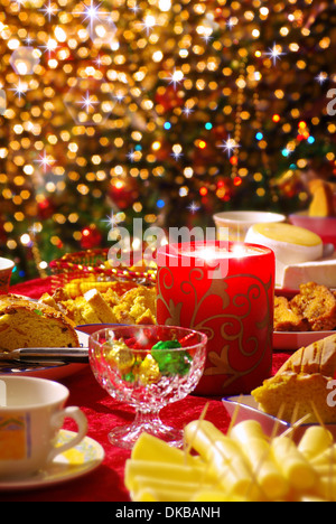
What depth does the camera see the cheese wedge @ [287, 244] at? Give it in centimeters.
117.8
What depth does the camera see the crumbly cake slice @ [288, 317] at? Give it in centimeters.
103.3
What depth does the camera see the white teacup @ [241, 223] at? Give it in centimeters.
131.3
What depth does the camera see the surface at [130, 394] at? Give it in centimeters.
81.5
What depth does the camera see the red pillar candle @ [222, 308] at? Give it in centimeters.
91.2
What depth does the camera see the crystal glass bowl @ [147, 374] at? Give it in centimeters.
80.3
